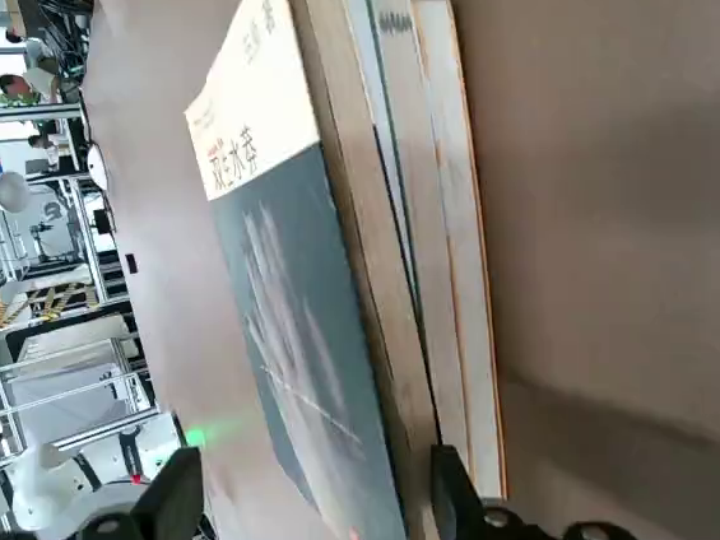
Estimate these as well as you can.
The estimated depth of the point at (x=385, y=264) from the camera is 0.140 meters.
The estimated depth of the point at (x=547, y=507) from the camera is 0.178 meters.
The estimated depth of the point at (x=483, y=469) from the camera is 0.189 meters.
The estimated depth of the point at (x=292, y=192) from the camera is 0.160 meters.
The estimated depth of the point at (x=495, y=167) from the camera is 0.165 meters.
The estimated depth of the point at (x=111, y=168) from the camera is 1.334 meters.
